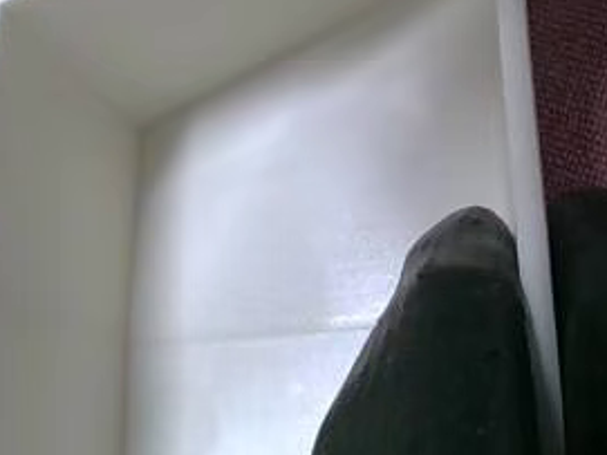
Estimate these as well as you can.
Question: Tell me the distance from the viewpoint to the spot at pixel [462, 187]. Report lengths in inches.
Answer: 4.8

Question: the depth at the spot at pixel [173, 261] (inches)?
Answer: 5.3

Question: Find the depth of the spot at pixel [287, 294]. Report lengths in inches.
Answer: 4.9

Question: So how far away from us is the spot at pixel [207, 93] in this picture (inches)?
Answer: 5.5

Question: How far is the spot at pixel [397, 23] to the spot at pixel [462, 187] (inches)?
Answer: 1.1

Question: The spot at pixel [525, 279] nearer to the lens than the spot at pixel [101, 108]? (Y/N)
Answer: Y

